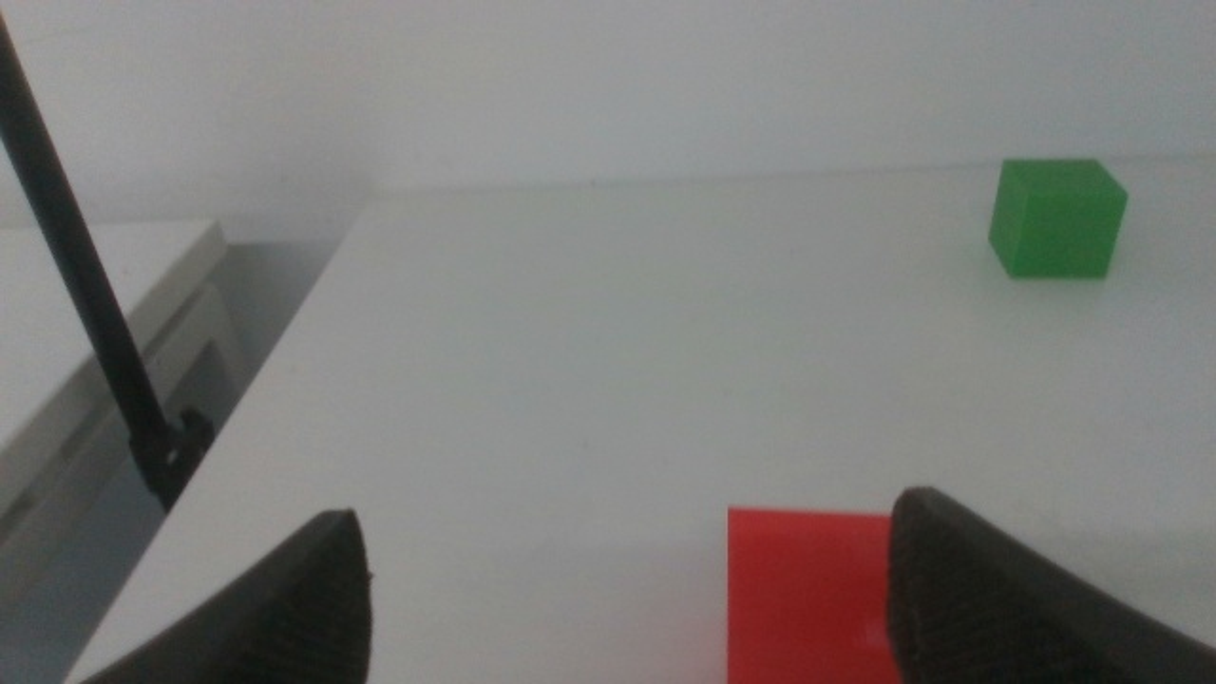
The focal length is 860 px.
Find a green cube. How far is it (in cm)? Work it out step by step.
Pixel: (1061, 200)
Opposite edges: (1058, 160), (1058, 276)
Span in pixels = 276 - 160 = 116 px
True span ≈ 6.7 cm
Distance = focal length × true span / span in pixels = 860 × 6.7 / 116 = 49.7 cm
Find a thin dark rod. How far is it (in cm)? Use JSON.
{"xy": [23, 130], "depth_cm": 33.9}
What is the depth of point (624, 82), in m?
0.592
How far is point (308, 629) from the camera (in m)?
0.098
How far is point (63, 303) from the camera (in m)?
0.514
